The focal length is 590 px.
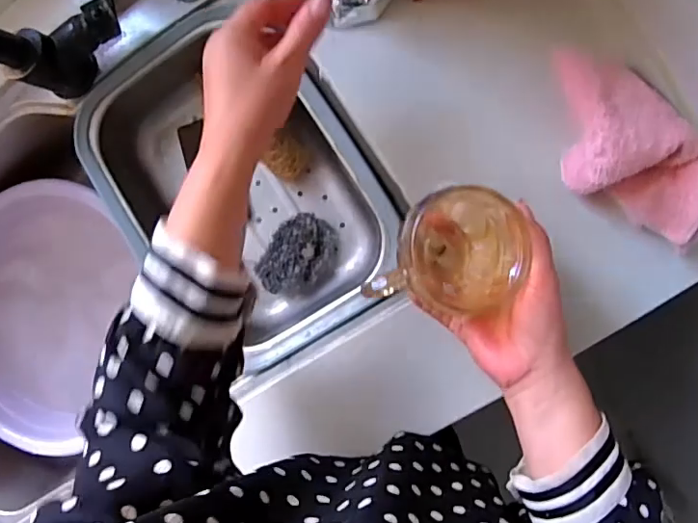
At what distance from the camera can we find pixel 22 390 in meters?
0.679

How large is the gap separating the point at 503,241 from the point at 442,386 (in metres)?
0.154

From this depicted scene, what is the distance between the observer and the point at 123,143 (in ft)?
1.923

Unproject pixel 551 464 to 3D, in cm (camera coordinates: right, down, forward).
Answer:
(13.6, 12.9, 35.9)

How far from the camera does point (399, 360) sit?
48.3 cm

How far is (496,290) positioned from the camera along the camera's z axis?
0.392m

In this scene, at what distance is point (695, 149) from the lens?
39.0cm

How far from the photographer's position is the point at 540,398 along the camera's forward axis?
1.191ft

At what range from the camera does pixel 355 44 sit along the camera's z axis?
495 mm

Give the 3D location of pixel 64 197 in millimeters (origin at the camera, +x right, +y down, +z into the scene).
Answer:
(-364, -98, 707)

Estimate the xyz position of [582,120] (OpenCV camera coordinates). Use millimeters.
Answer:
(175, -114, 419)

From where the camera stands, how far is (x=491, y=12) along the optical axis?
1.536 ft

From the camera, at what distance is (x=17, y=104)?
54.3cm
